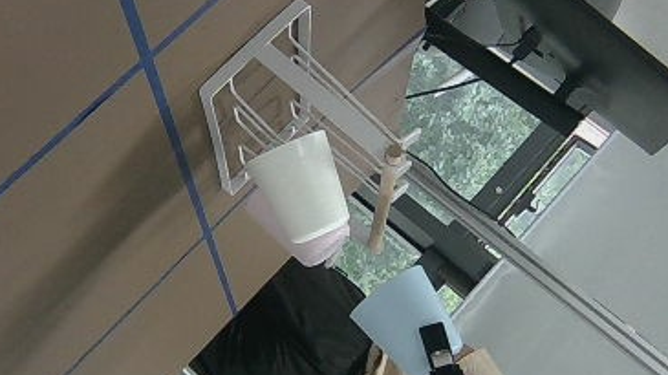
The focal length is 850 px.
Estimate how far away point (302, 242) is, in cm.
74.0
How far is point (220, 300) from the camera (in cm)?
125.0
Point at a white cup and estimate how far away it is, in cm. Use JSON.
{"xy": [295, 172], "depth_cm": 71.8}
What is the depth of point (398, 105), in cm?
130.9
